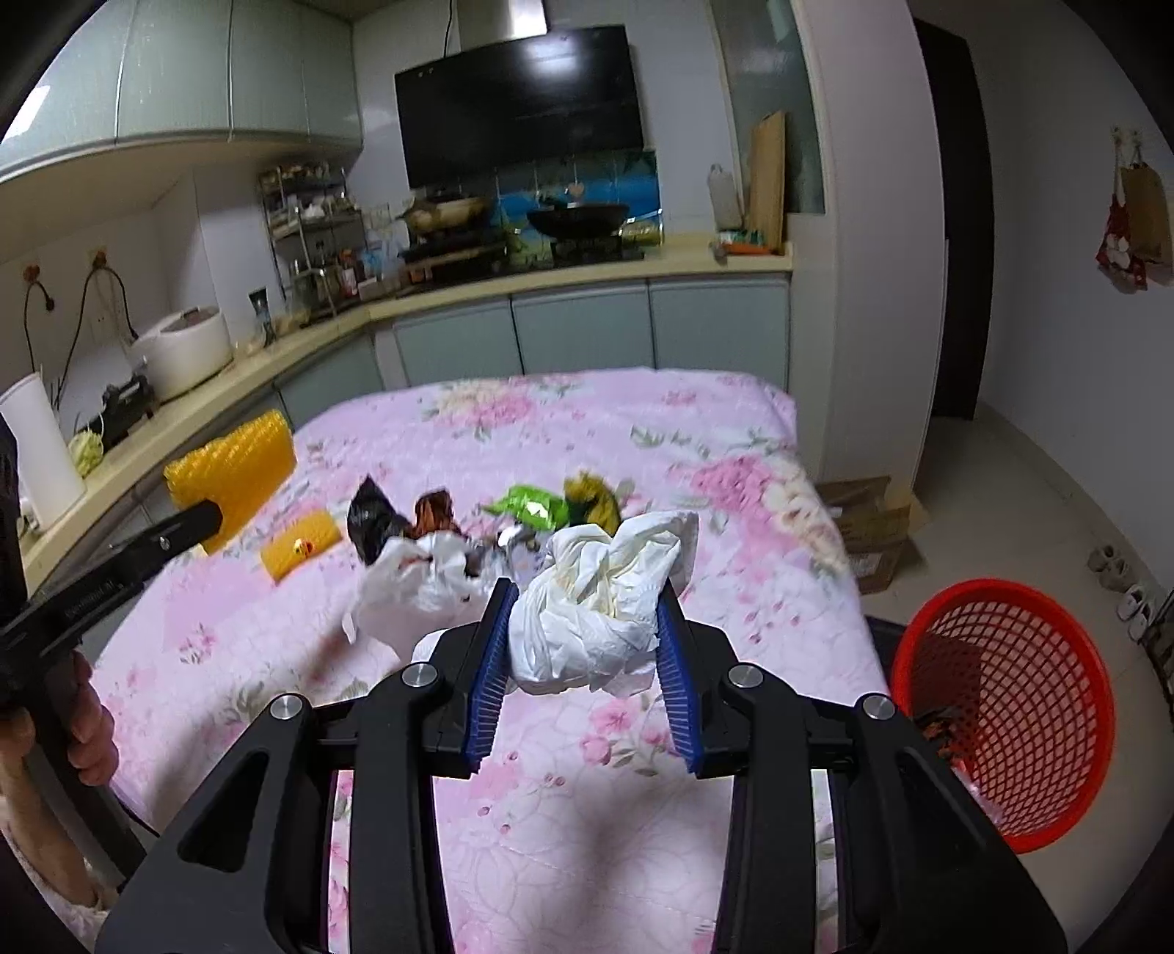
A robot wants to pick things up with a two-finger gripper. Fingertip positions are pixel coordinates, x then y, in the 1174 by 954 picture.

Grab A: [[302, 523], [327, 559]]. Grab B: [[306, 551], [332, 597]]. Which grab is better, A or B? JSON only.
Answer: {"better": "A", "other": "finger_hits_object"}

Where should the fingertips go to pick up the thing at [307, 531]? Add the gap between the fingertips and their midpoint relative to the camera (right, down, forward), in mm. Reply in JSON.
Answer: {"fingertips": [[262, 566], [342, 523]], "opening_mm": 90, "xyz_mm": [-255, 56, 349]}

